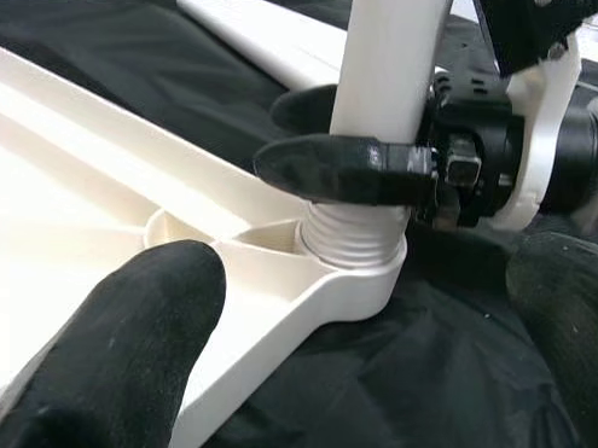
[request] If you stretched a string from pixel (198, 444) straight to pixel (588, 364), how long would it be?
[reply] approx. 12.4 centimetres
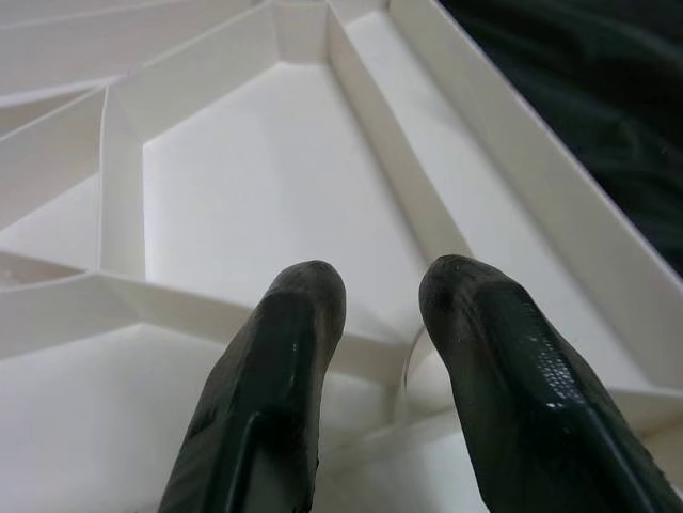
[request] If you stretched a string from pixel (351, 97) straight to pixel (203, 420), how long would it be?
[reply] approx. 20.1 centimetres
